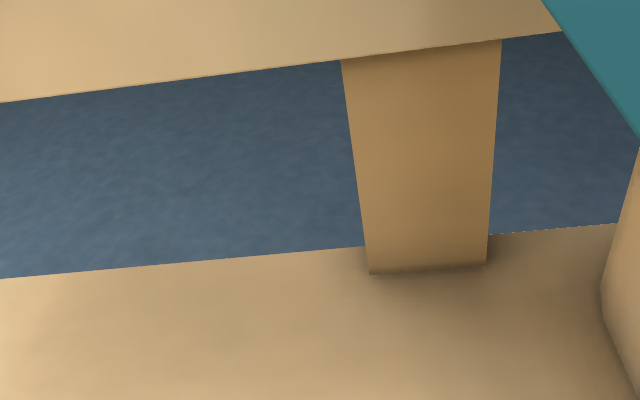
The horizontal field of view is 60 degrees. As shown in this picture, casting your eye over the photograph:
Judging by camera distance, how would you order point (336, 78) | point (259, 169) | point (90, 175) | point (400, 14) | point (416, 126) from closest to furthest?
point (400, 14) → point (416, 126) → point (259, 169) → point (90, 175) → point (336, 78)

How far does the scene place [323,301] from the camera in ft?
1.251

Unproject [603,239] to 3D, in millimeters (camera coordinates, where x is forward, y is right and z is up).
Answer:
(385, 196, -27)

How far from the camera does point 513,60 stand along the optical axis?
81.62 inches

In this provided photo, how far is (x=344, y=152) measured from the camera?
1804 millimetres

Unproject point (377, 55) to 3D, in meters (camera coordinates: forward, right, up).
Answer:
(0.280, 0.029, 0.073)

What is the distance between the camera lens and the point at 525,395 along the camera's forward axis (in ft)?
1.021

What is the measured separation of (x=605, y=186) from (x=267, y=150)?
1027mm

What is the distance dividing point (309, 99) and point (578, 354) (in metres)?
1.826

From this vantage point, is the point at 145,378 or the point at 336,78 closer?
the point at 145,378

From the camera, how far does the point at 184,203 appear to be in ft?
5.677

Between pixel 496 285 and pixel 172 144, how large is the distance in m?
1.762

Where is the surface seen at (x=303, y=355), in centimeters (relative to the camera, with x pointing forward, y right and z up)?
(35.2, -1.0, -9.8)

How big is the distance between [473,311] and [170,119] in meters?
1.923

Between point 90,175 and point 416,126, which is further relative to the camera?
point 90,175

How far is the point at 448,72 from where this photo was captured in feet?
0.939

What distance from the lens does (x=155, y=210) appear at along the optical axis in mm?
1726

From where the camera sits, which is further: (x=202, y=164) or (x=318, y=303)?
(x=202, y=164)

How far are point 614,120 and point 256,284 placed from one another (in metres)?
1.659

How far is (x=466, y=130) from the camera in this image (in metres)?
0.310

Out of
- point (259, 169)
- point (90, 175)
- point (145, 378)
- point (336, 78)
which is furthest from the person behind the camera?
point (336, 78)

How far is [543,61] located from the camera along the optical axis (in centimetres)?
203.7

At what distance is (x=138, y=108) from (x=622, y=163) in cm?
172.5
